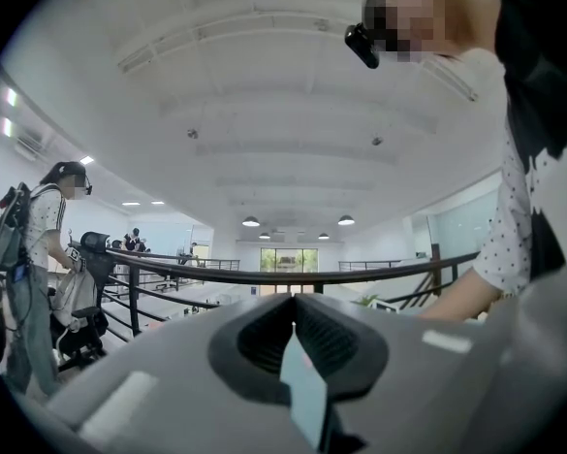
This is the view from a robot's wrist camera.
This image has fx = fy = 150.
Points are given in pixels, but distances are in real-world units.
<question>How far do you reckon the point at 419,136 is from the point at 386,117? Roughly is fine.</question>
<answer>4 ft.</answer>
<question>Along the viewing direction, how far away is the point at 384,293? Roughly is fine.</question>
<answer>8 ft.</answer>
<question>The point at 333,246 or the point at 332,109: which one is nearer the camera?</question>
<answer>The point at 332,109.</answer>
<question>What is the depth value of the point at 419,136? Roughly is fine.</question>
<answer>8 ft.</answer>
<question>From this vantage point, how far off is the point at 343,200? Roughly is fine.</question>
<answer>19 ft.</answer>
<question>Which of the two, the point at 171,143 or the point at 386,117, is further from the camera?</question>
<answer>The point at 171,143.</answer>
<question>How much distance lies between the point at 333,246 and the point at 332,109, point to point? Roughly is fine.</question>
<answer>20 ft.</answer>
<question>Taking depth into account, what's the distance between the point at 171,143 and the point at 343,200? Roughly is fine.</question>
<answer>20 ft.</answer>
